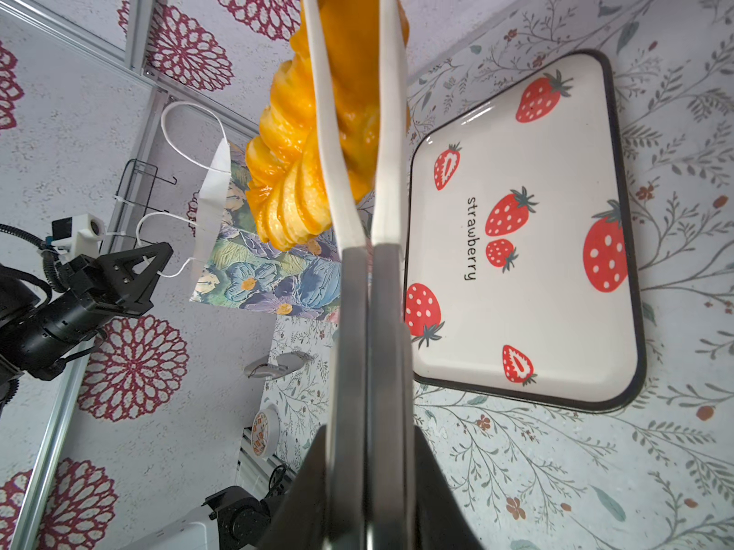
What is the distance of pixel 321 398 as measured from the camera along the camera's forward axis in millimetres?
586

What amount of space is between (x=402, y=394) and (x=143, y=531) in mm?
925

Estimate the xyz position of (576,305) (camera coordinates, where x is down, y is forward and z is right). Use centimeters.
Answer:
(2.8, 29.5, 20.2)

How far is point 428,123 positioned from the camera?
517 millimetres

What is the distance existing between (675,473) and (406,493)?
0.296m

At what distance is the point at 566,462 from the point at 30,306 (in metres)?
0.614

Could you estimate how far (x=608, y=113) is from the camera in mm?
295

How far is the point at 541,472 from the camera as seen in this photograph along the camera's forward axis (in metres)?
0.294

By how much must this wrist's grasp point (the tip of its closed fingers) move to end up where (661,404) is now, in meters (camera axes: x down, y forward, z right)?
(0.047, 0.145, 0.232)

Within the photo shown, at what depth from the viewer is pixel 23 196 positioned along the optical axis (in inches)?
23.01

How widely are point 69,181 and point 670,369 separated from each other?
959 millimetres

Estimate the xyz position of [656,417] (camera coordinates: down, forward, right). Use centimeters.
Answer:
(10.5, 24.1, 22.9)

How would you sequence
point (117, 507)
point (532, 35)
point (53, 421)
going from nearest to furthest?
point (532, 35), point (53, 421), point (117, 507)

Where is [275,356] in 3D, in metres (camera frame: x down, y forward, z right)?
(0.191, 0.774, -0.229)

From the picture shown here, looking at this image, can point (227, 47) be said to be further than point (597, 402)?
Yes

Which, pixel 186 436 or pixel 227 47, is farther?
pixel 186 436

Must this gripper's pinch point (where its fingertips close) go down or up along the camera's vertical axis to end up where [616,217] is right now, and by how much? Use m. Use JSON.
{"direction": "up", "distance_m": 0.098}

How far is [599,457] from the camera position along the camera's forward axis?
0.864ft

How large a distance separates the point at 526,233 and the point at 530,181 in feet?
0.196

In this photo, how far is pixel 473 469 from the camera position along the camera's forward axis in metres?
0.343

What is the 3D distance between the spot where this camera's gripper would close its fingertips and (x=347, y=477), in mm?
37

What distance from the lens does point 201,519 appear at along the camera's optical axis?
0.452 metres

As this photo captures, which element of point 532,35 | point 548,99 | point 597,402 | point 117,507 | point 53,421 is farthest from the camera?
point 117,507

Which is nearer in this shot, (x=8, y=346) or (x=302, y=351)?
(x=8, y=346)

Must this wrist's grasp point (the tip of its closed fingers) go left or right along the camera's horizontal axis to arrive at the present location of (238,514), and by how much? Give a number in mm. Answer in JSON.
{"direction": "left", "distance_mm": 193}

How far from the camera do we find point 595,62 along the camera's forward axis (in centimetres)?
31.6

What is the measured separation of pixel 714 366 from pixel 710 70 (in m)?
0.234
